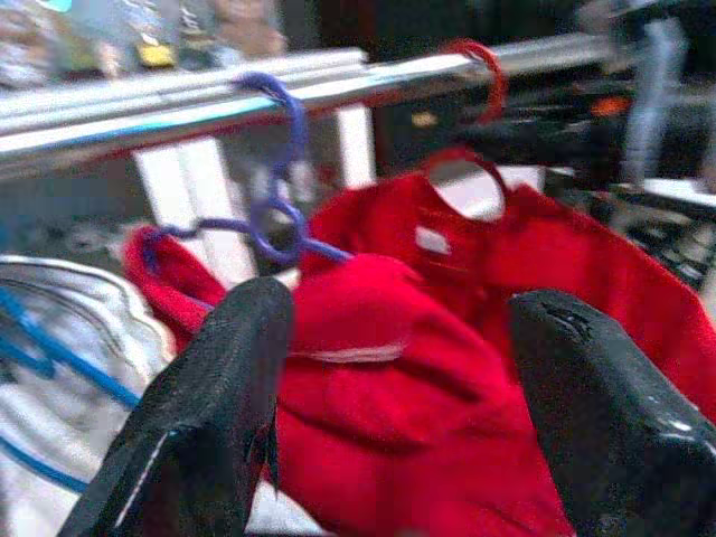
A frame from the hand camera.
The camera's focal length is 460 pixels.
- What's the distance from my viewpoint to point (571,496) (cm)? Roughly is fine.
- 8 centimeters
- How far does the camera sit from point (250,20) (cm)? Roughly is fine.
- 96 centimeters
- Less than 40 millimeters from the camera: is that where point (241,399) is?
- No
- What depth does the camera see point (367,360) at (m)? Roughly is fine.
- 0.27 meters
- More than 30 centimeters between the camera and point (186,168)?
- Yes
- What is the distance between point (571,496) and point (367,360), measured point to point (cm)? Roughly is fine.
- 20 centimeters
